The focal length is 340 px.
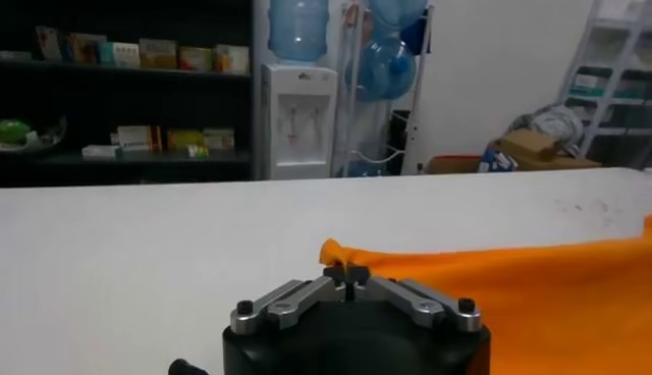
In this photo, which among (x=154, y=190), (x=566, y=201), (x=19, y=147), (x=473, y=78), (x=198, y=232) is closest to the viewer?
(x=198, y=232)

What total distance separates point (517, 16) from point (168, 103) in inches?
78.25

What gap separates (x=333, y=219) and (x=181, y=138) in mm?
1402

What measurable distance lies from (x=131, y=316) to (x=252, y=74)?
4.268ft

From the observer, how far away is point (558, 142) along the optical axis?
2.03 metres

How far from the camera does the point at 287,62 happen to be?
1.45 m

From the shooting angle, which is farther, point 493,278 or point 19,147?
point 19,147

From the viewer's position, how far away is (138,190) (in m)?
0.46

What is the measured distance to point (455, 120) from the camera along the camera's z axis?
6.935ft

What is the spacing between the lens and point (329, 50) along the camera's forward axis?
66.93 inches

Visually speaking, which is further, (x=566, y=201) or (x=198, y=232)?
(x=566, y=201)

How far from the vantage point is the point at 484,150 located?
2270mm

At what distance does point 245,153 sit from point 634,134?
8.202ft

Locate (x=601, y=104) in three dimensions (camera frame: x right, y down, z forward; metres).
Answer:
(1.688, -0.542, 2.040)

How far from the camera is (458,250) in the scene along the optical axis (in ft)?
1.27

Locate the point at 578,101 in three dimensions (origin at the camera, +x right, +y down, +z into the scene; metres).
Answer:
(1.642, -0.596, 2.170)

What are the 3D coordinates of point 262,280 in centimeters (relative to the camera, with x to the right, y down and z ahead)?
(-6.0, 8.2, 31.5)

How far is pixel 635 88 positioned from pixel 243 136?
7.997 ft

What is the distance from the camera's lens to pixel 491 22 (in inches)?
75.19

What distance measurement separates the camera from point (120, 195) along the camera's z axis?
445mm

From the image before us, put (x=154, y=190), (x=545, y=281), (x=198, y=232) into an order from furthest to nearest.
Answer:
(x=154, y=190), (x=198, y=232), (x=545, y=281)

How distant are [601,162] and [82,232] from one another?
284.9 centimetres

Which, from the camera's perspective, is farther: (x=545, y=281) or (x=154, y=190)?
(x=154, y=190)
